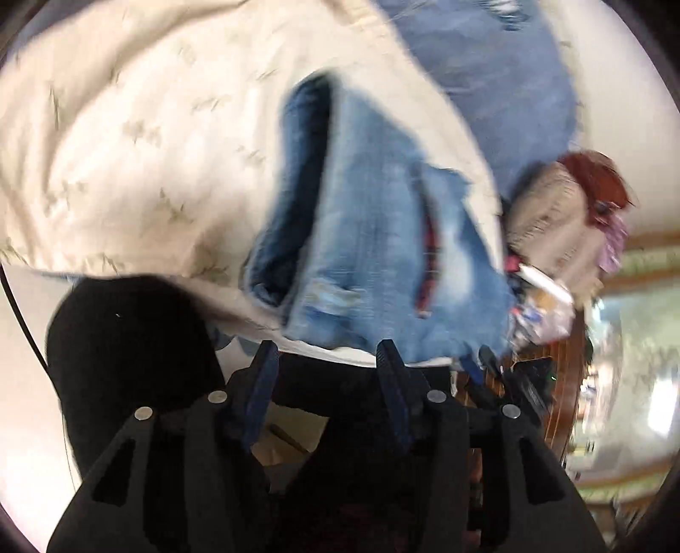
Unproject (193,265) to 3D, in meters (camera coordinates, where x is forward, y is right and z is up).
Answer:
(0.127, -0.074, 0.007)

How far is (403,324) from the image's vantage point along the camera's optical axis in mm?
188

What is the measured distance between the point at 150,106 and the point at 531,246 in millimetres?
914

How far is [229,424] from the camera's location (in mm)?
66

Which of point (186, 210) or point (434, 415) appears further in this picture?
point (186, 210)

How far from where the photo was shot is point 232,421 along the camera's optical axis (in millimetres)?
67

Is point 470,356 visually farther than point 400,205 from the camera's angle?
Yes

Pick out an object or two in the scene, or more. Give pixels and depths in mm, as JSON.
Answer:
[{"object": "cream bedspread", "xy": [140, 141], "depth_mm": 95}]

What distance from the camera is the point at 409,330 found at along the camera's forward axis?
0.199 m

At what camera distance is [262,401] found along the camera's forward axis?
3.30 inches

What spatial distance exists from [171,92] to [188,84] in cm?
1.3

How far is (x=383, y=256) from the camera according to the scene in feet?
0.545

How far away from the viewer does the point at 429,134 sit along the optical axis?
1.154 ft

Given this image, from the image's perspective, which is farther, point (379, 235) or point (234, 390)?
point (379, 235)

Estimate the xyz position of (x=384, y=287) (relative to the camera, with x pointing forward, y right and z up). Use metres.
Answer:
(0.170, 0.036, -0.005)

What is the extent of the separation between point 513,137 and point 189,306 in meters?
0.810

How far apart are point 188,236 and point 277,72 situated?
0.496 ft

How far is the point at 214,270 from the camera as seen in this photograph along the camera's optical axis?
5.26 inches
